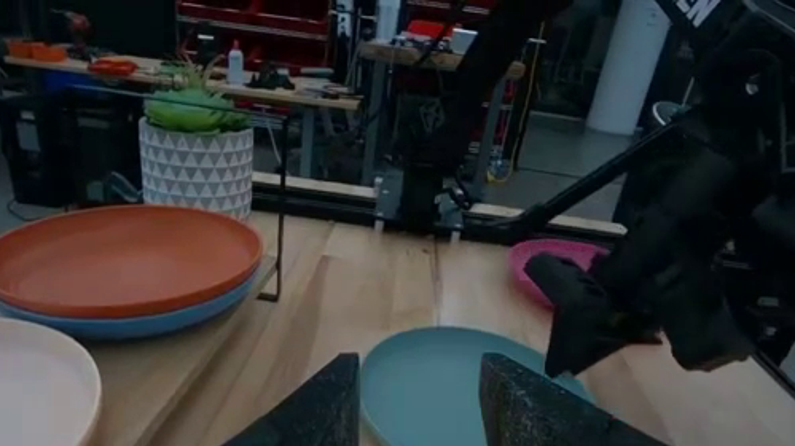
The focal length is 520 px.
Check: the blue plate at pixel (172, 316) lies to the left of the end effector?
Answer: Yes
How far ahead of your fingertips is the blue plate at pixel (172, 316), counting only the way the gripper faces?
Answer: 0.232 meters along the approach axis.
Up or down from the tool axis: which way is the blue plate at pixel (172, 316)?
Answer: Go down.
